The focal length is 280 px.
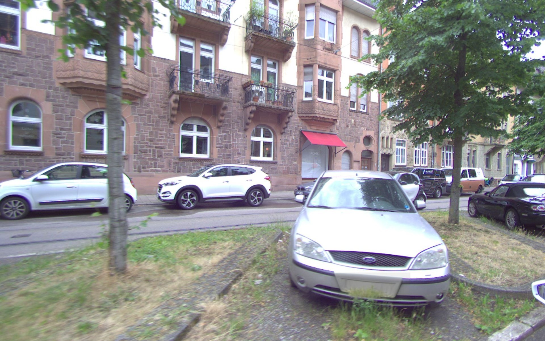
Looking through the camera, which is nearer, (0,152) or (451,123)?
(451,123)

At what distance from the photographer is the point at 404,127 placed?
728cm

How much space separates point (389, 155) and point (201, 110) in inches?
601

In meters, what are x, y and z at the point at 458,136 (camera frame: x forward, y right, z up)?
(6.41, 4.22, 0.79)

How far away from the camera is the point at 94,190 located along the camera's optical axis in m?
8.35

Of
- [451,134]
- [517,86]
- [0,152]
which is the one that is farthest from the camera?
[0,152]

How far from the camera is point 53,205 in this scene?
310 inches

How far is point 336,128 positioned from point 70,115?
14896 mm

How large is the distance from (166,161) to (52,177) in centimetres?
595

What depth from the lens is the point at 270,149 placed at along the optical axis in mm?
16882

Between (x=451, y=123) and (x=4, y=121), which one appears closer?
(x=451, y=123)

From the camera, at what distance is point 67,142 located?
11605mm

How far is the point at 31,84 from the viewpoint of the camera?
431 inches

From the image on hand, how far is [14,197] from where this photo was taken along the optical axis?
24.2ft

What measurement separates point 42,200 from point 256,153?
469 inches

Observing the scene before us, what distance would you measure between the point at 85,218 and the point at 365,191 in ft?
24.5

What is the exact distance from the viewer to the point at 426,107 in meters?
6.17

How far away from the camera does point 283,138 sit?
1704 centimetres

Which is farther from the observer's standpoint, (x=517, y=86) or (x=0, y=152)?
(x=0, y=152)

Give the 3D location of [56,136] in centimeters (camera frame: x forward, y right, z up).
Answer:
(1143, -891, 140)

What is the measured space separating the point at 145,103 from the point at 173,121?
1.43 metres

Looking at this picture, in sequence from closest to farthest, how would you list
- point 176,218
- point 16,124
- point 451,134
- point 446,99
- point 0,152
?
1. point 451,134
2. point 446,99
3. point 176,218
4. point 0,152
5. point 16,124

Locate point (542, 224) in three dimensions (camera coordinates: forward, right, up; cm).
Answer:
(762, 730, -135)
